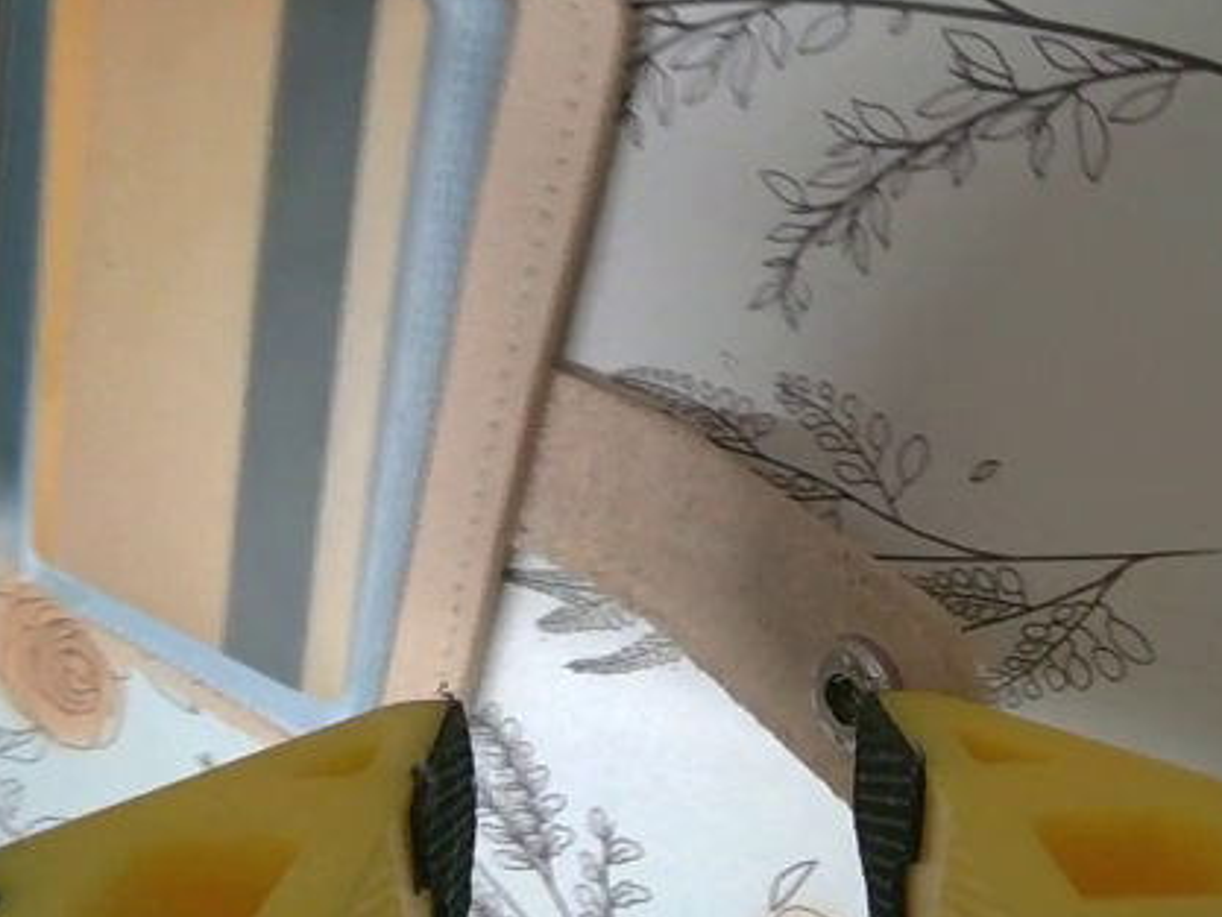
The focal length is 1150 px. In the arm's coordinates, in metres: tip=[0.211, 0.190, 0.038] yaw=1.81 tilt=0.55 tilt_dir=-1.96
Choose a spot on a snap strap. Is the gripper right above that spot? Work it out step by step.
Snap strap: at (675, 520)
Spot straight below the gripper: (776, 635)
Gap right in the image ~ -0.012 m
Gap up in the image ~ 0.010 m
Image right, in the arm's axes = (cos(yaw), sin(yaw)) = (cos(1.81), sin(1.81)) = (-0.237, 0.972)
Image up, in the arm's axes = (-sin(yaw), cos(yaw)) = (-0.972, -0.237)
Move = gap right * image right + gap up * image up = -0.012 * (-0.237, 0.972) + 0.010 * (-0.972, -0.237) = (-0.007, -0.014) m
Target = tip + move = (0.211, 0.190) + (-0.007, -0.014) = (0.204, 0.176) m
Length of the move = sqrt((-0.007)**2 + (-0.014)**2) = 0.016 m
Lined up (within 0.02 m)? 0.016 < 0.02, so yes
